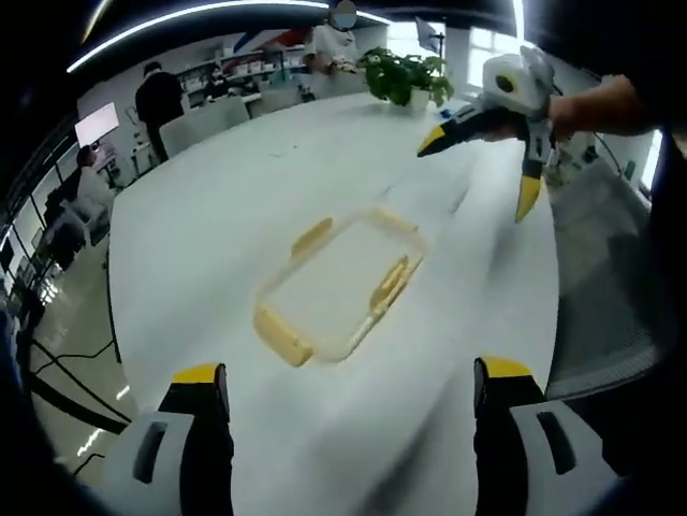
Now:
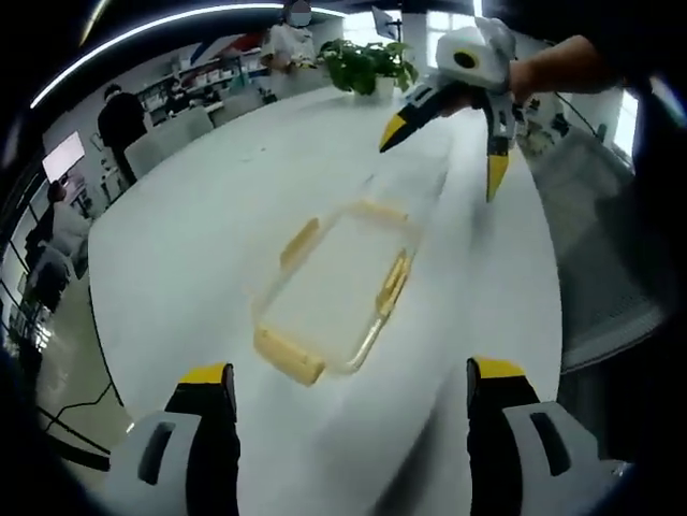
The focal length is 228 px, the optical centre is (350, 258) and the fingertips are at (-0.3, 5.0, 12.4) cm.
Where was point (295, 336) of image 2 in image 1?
[291, 320]
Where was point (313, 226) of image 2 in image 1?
[327, 225]
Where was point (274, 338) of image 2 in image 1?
[271, 318]
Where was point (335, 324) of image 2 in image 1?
[331, 315]
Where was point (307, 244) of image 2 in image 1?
[319, 241]
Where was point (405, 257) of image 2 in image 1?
[406, 264]
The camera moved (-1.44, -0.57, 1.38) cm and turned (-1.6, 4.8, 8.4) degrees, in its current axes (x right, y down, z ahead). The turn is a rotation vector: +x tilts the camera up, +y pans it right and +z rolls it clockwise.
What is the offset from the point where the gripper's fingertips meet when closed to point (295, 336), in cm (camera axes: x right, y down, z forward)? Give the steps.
In image 1: (291, 320)
Lens distortion: too large to triangulate
Depth ≈ 18.1 cm
Right of the camera ≈ -4.7 cm
Down from the camera ≈ 6.6 cm
Offset = (right, down, depth) - fingertips = (-4.7, 6.6, 18.1) - (-0.3, 5.0, 12.4) = (-4.4, 1.6, 5.7) cm
Would the fingertips close on that exact spot? no
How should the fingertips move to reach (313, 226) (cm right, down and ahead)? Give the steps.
In image 1: (327, 225)
Lens distortion: small
With the camera's turn undone = (327, 225) rotated by (1.6, -4.8, -8.4) degrees = (302, 223)
Shift in x = 302 - 313 = -11 px
Pixels from centre = 302 - 350 = -48 px
Depth = (focal length · move right - pixels from centre · move ahead) / shift = (228 · (-1.44) - (-48) · 1.38) / (-11) = (-328.32 - (-66.24)) / (-11) = -262.08 / (-11) = 23.8 cm
Right of the camera = (x - centre x) · depth / focal length = (313 - 350) · 23.8 / 228 = -3.9 cm
Down from the camera = (y - centre y) · depth / focal length = (226 - 258) · 23.8 / 228 = -3.3 cm
Offset = (right, down, depth) - fingertips = (-3.9, -3.3, 23.8) - (-0.3, 5.0, 12.4) = (-3.6, -8.3, 11.4) cm
Would the fingertips close on that exact spot? no
